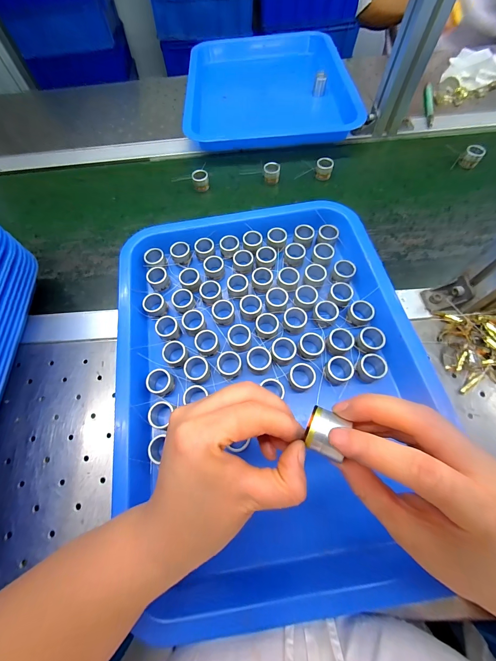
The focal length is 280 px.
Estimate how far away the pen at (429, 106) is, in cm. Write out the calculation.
Edge pixels: (428, 83), (429, 128)
Physical span across the line of sight ≈ 8.1 cm
Apparent span = √((429 - 428)² + (128 - 83)²) = 45 px
Depth = focal length × physical span / apparent span = 280 × 8.1 / 45 = 50.4 cm
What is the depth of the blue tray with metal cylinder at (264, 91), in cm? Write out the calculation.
Edge pixels: (182, 125), (367, 110)
Physical span across the line of sight ≈ 36.3 cm
Apparent span = √((367 - 182)² + (125 - 110)²) = 186 px
Depth = focal length × physical span / apparent span = 280 × 36.3 / 186 = 54.6 cm
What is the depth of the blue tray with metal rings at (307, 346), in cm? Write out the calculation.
Edge pixels: (279, 205), (279, 627)
Physical span across the line of sight ≈ 43.2 cm
Apparent span = 627 - 205 = 422 px
Depth = focal length × physical span / apparent span = 280 × 43.2 / 422 = 28.7 cm
